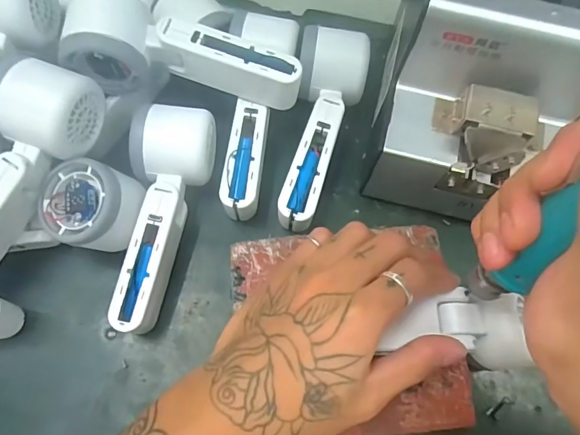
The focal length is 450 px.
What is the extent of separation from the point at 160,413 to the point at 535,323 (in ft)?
0.62

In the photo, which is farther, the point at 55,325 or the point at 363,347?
the point at 55,325

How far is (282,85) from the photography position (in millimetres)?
321

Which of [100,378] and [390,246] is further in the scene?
[100,378]

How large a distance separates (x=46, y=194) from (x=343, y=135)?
9.14 inches

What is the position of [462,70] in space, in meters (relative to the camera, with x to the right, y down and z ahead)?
(0.115, -0.098, 0.301)

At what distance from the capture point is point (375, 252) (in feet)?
0.82

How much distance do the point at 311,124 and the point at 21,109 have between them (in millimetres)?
193

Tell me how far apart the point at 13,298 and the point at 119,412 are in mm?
113

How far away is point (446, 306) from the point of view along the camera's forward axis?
28.2 centimetres

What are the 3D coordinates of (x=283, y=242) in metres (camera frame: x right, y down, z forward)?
(-0.004, 0.017, 0.309)

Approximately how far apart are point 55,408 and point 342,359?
213 millimetres

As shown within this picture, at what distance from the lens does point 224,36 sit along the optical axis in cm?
31.3

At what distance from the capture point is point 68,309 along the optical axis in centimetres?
32.4

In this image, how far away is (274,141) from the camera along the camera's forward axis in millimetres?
376

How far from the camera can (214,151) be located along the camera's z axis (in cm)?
35.6

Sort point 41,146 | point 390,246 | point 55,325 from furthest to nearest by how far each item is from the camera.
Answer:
point 55,325 → point 41,146 → point 390,246

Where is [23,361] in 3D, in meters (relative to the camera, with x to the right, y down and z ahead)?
(-0.187, 0.101, 0.316)

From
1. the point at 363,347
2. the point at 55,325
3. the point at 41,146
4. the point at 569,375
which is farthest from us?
the point at 55,325

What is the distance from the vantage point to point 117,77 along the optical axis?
32.6 centimetres

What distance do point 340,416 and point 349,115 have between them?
25.0 centimetres

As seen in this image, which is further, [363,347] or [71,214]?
[71,214]

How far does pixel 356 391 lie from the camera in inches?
8.94
